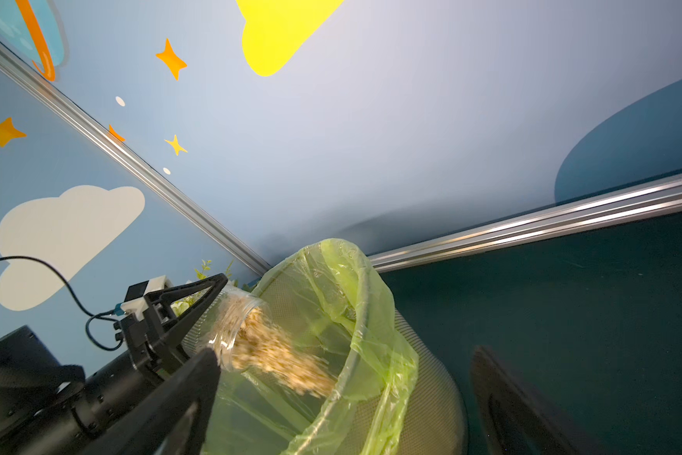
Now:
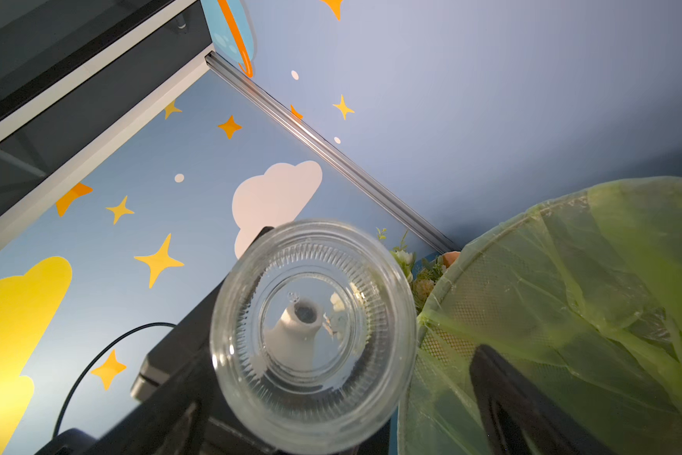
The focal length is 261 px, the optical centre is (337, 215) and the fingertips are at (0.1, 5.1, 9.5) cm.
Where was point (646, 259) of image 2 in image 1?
[343, 277]
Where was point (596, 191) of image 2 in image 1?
[323, 243]
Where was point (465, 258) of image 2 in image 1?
[264, 283]
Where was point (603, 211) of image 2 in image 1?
[325, 254]
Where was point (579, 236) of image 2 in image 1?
[320, 266]
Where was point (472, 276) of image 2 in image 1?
[269, 295]
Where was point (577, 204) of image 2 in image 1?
[317, 249]
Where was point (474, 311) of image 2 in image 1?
[270, 319]
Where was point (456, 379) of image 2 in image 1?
[252, 370]
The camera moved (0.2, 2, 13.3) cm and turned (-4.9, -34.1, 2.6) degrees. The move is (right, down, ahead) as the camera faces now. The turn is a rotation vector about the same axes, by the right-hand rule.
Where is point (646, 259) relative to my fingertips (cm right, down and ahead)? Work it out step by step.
In image 1: (343, 277)
Lens distortion: small
With the camera's turn undone = (343, 277) rotated by (4.9, 34.1, -2.6) degrees = (524, 260)
Shift in x = 524 - 646 = -122 px
Pixels from centre = 524 - 337 = 187 px
Depth = (focal length * move right - pixels from centre * move ahead) / shift = (261 * 0.2 - 187 * 13.3) / (-122) = (52.2 - 2487.1) / (-122) = -2434.9 / (-122) = 20.0 cm
Right of the camera ~ 23.7 cm
Down from the camera ~ 3.2 cm
From the fingertips = (right, down, depth) - fingertips = (23.7, 3.2, 20.0) - (0.1, 5.1, 9.5) = (23.6, -1.9, 10.5) cm
Would closing now pinch that exact spot? no
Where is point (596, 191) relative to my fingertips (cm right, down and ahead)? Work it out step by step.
In image 1: (323, 243)
Lens distortion: small
With the camera's turn undone = (323, 243) rotated by (4.9, 34.1, -2.6) degrees = (495, 219)
Shift in x = 495 - 596 = -101 px
Pixels from centre = 495 - 337 = 158 px
Depth = (focal length * move right - pixels from centre * move ahead) / shift = (261 * 0.2 - 158 * 13.3) / (-101) = (52.2 - 2101.4) / (-101) = -2049.2 / (-101) = 20.3 cm
Right of the camera ~ 20.2 cm
Down from the camera ~ -1.6 cm
From the fingertips = (right, down, depth) - fingertips = (20.2, -1.6, 20.3) - (0.1, 5.1, 9.5) = (20.1, -6.7, 10.8) cm
Would closing now pinch that exact spot? no
